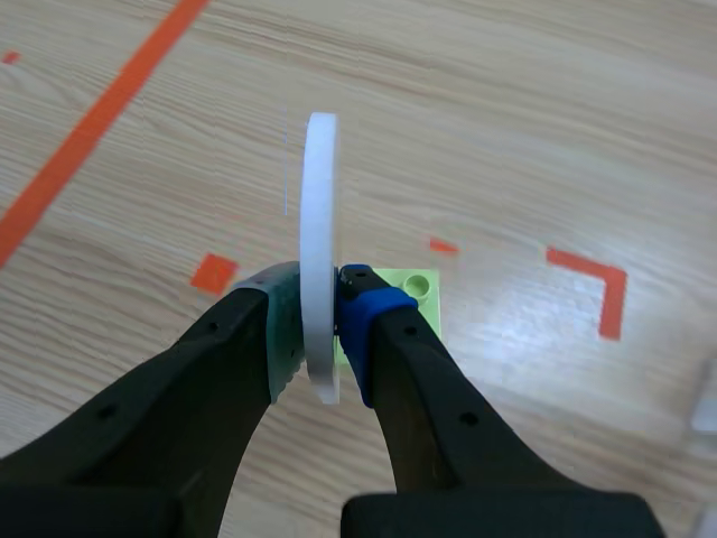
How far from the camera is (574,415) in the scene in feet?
0.658

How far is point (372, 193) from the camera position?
24.6cm

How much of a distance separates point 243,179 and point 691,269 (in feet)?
0.815

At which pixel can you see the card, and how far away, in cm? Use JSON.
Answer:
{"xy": [320, 225], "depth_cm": 8.7}

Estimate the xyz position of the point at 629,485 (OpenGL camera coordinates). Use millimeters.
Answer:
(115, -96, -189)

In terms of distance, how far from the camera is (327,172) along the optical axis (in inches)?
3.47

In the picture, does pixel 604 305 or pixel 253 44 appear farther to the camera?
pixel 253 44

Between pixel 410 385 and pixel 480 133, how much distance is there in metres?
0.223

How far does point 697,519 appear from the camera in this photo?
0.184 meters

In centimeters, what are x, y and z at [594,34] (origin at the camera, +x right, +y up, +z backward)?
(15.8, 16.1, -29.9)

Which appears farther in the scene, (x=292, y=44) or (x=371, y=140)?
(x=292, y=44)

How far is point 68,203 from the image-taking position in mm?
240

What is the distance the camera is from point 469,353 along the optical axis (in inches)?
8.32

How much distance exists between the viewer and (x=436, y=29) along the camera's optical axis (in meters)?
0.298

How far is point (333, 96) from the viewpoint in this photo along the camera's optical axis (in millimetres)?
273

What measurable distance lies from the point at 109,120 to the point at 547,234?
0.872ft

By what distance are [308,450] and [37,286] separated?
0.528ft

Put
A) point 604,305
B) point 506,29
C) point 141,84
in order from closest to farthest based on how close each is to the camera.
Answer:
point 604,305 < point 141,84 < point 506,29
